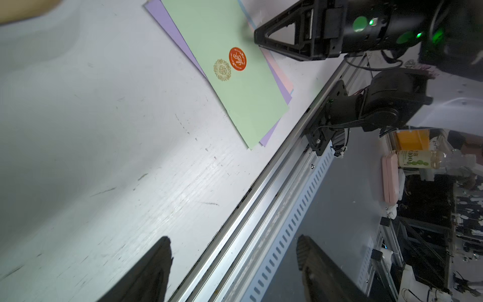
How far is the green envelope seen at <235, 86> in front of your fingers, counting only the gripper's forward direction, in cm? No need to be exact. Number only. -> 20
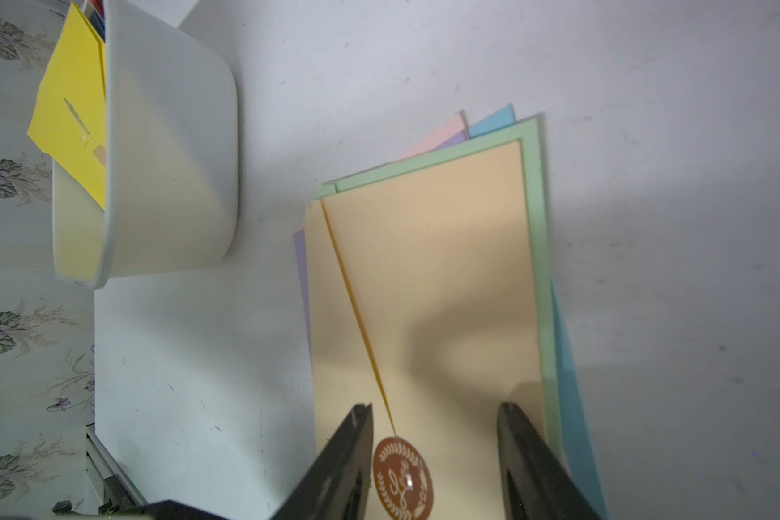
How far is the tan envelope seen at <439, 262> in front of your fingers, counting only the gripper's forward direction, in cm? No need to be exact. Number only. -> 4
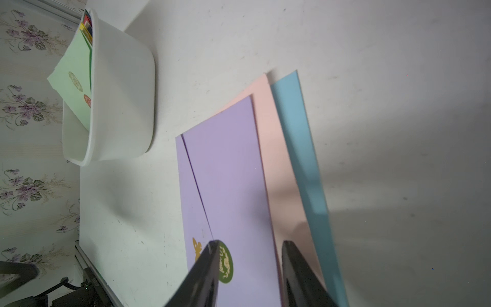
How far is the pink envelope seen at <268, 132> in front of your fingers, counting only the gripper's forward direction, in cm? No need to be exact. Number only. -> 5
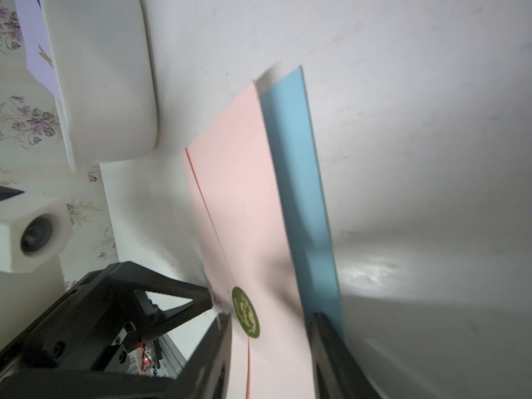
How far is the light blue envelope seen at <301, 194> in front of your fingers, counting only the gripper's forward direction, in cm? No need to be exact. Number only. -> 2
